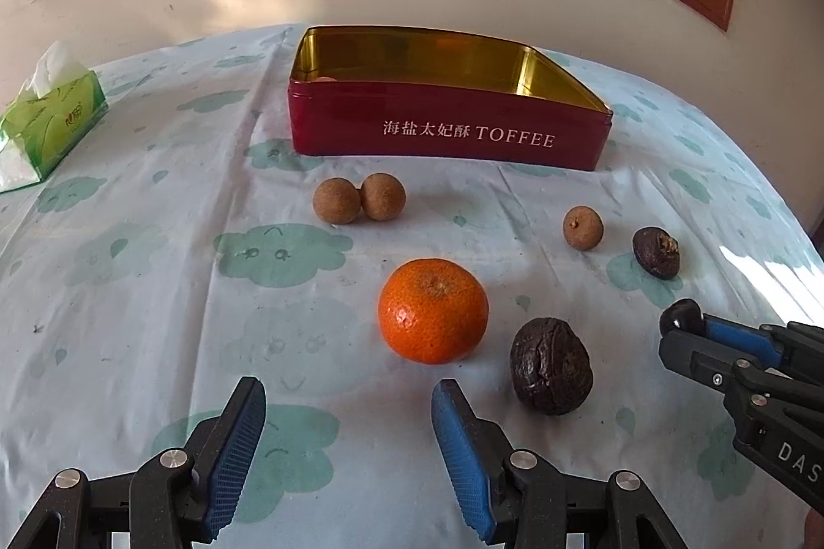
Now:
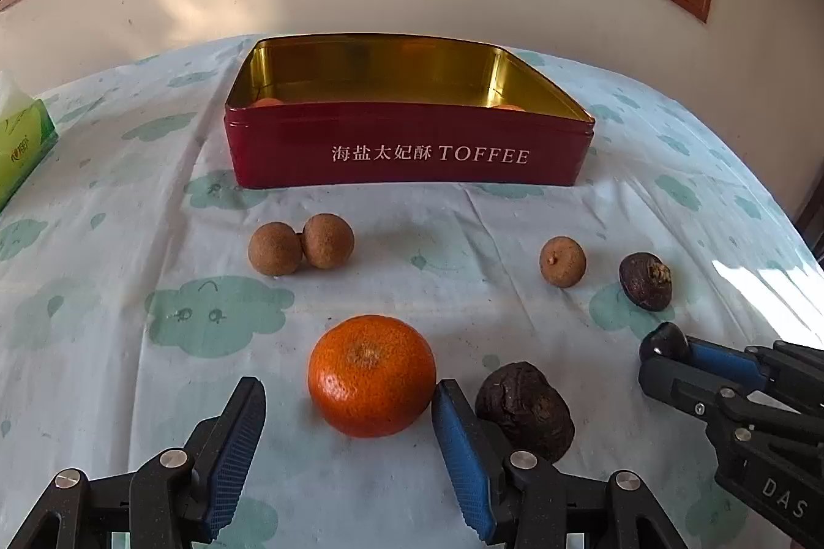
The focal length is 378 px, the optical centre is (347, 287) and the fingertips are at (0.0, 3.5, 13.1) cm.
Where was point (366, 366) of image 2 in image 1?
[433, 294]
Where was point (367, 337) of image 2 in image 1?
[433, 271]
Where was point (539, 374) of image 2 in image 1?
[565, 326]
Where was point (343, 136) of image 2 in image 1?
[392, 113]
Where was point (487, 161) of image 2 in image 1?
[518, 143]
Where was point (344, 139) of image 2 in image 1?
[394, 115]
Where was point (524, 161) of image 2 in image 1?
[550, 145]
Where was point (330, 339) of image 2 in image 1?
[399, 271]
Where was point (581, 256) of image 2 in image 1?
[599, 222]
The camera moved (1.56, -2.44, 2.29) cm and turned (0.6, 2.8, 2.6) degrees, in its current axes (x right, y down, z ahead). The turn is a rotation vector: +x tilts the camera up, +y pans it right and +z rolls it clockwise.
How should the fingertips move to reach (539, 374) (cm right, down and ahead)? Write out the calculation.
In image 1: (565, 326)
Lens distortion: too large to triangulate
Depth: about 11.3 cm
Right of the camera: about 6.4 cm
Down from the camera: about 2.9 cm
From the fingertips = (right, down, depth) - fingertips = (6.4, 2.9, 11.3) - (0.0, 3.5, 13.1) = (6.4, -0.6, -1.8) cm
Is that point where the fingertips would close? no
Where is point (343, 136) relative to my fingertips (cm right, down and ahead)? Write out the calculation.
In image 1: (392, 113)
Lens distortion: too large to triangulate
Depth: about 19.1 cm
Right of the camera: about -0.2 cm
Down from the camera: about -8.1 cm
From the fingertips = (right, down, depth) - fingertips = (-0.2, -8.1, 19.1) - (0.0, 3.5, 13.1) = (-0.2, -11.6, 6.0) cm
Is that point where the fingertips would close? no
